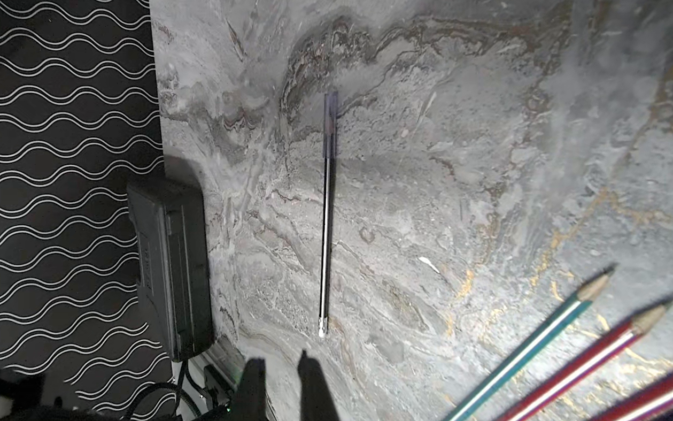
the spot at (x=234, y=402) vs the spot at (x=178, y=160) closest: The spot at (x=234, y=402).
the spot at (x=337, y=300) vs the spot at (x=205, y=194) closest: The spot at (x=337, y=300).
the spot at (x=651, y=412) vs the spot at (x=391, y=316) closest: The spot at (x=651, y=412).
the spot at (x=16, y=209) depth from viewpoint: 0.508 m.
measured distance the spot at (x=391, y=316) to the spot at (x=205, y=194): 0.322 m.
